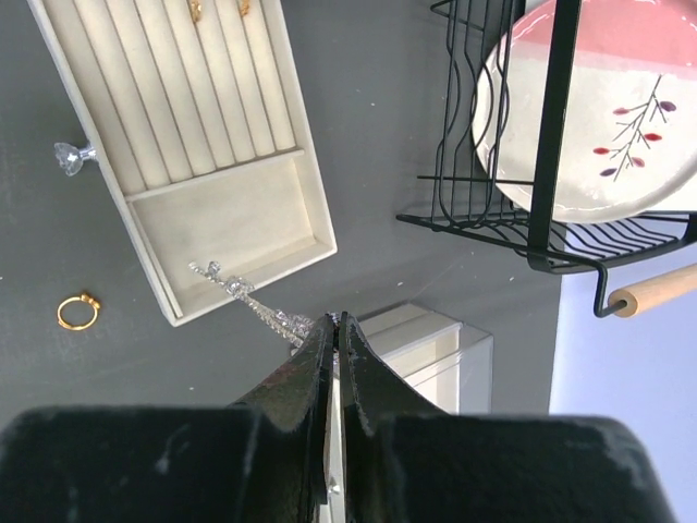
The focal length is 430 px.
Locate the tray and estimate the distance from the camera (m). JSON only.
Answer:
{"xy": [235, 213], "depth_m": 0.306}

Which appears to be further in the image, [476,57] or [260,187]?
[476,57]

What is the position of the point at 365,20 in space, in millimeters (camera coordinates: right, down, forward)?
(13, -195, 336)

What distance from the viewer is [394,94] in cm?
36.8

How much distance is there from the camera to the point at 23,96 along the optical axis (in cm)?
22.9

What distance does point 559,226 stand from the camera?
562 millimetres

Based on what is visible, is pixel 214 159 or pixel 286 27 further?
pixel 286 27

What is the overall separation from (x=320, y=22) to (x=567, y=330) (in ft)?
1.809

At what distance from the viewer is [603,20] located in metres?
0.372

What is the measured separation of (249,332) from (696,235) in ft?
1.437

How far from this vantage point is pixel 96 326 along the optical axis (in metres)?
0.274

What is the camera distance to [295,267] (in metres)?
0.317

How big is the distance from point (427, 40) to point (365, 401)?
14.94 inches

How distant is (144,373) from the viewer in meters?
0.298

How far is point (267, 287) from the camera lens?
1.113ft

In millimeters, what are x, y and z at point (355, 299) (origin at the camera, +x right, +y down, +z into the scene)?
(7, 31, 394)

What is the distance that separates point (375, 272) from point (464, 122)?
175 mm

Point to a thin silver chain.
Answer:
(244, 296)

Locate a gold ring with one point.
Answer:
[74, 313]

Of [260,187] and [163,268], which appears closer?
[163,268]
